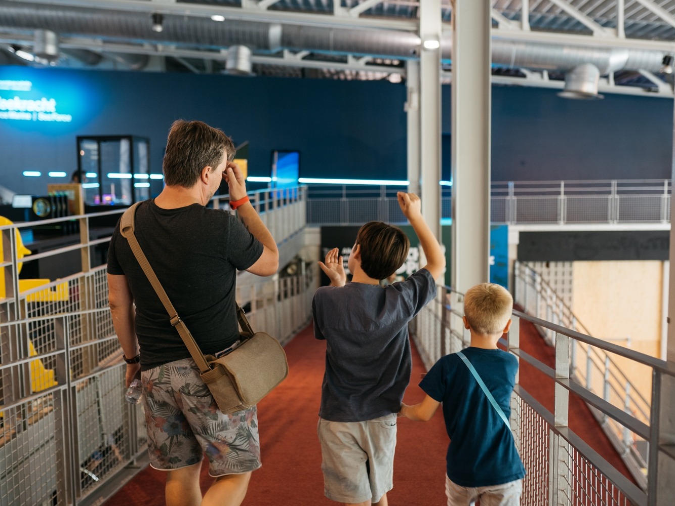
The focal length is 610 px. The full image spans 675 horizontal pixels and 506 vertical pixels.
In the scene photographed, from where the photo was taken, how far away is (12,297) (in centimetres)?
343

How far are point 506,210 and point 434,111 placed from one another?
738 cm

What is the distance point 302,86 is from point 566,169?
24.9 ft

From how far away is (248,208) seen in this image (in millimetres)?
1916

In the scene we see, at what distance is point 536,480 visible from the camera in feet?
8.31

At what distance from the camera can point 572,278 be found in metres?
14.4

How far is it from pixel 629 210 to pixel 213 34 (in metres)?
10.2

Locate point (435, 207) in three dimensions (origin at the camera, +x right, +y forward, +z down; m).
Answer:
(1.30, 8.12, -0.60)

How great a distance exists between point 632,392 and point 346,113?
397 inches

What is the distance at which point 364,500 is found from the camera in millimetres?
1985

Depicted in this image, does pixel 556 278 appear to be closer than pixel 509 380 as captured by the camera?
No

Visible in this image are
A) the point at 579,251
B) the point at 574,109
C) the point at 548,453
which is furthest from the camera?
the point at 574,109

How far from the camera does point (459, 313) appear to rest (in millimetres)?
4123

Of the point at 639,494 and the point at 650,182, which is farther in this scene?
the point at 650,182

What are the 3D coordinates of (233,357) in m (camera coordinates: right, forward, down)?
(-0.30, 1.78, 0.31)

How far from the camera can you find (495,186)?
16.8 m

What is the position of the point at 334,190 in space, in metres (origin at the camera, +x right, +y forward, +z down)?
(-0.08, 16.89, -1.74)

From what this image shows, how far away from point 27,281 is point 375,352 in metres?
3.58

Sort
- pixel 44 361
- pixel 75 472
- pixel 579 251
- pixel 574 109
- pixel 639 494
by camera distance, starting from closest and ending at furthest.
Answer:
pixel 639 494 → pixel 75 472 → pixel 44 361 → pixel 579 251 → pixel 574 109

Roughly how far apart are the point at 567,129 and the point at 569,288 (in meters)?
4.95

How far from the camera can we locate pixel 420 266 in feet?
36.0

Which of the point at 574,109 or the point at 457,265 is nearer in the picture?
the point at 457,265

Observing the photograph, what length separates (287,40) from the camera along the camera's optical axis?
33.8ft
